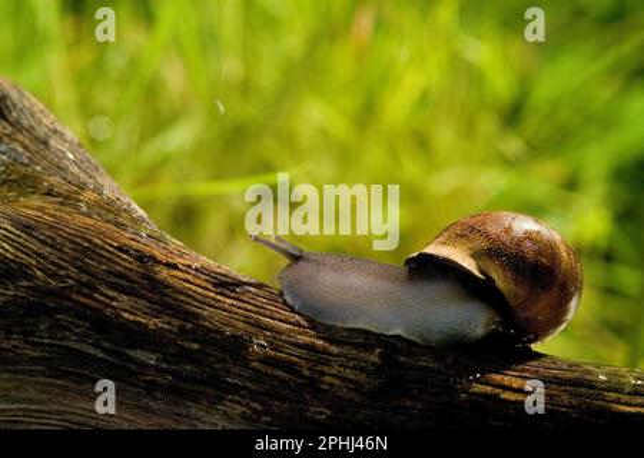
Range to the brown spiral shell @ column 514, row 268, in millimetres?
237 mm
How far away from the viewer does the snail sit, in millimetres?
243 mm
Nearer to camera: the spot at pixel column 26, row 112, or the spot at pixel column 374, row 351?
the spot at pixel column 374, row 351
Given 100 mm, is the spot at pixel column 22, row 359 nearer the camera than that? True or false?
false
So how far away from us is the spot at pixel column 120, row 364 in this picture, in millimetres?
222 mm
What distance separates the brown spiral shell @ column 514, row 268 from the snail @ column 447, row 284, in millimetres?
13 mm
